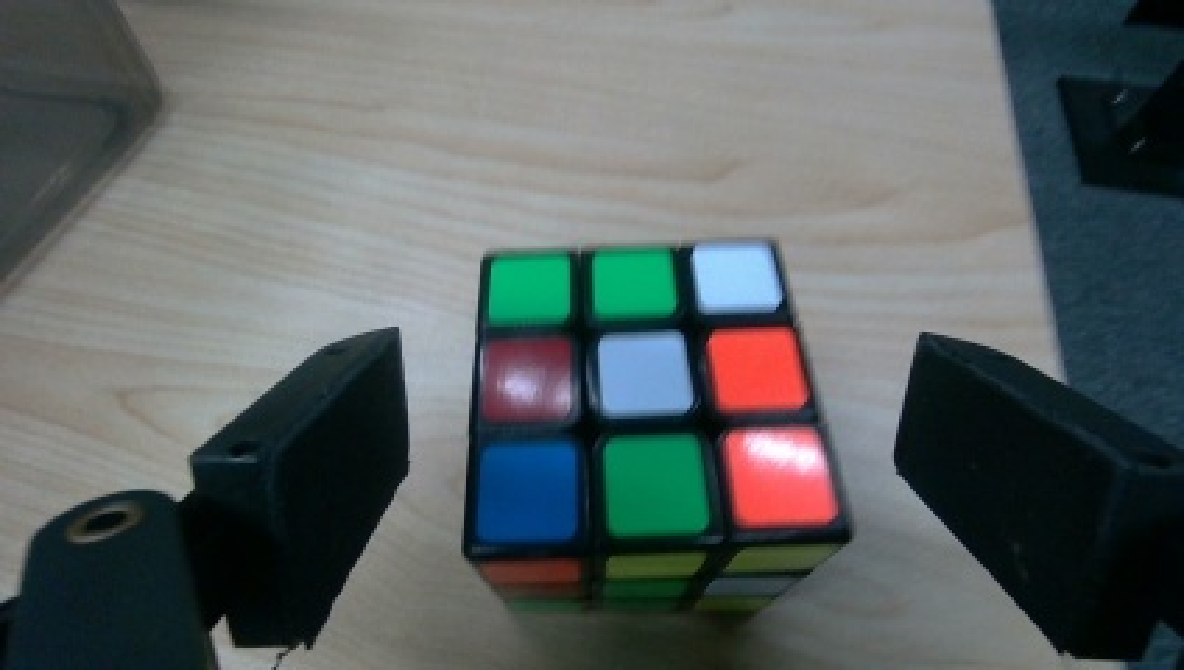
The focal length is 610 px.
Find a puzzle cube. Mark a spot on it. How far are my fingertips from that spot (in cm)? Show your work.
Where the fingertips would meet: at (639, 370), depth ≈ 11.2 cm
Puzzle cube: at (652, 425), depth ≈ 9.5 cm
Forward = object depth − fingertip depth = 9.5 − 11.2 = -1.7 cm
Right of the fingertips ≈ 0.1 cm
Down from the fingertips ≈ 0.8 cm
Straight-line distance = √(forward² + right² + down²) = √((-1.7)² + 0.1² + 0.8²) = 1.9 cm
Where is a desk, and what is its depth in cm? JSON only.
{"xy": [587, 127], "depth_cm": 21.9}
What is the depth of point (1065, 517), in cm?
6.3
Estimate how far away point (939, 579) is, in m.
0.13
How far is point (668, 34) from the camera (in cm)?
24.9
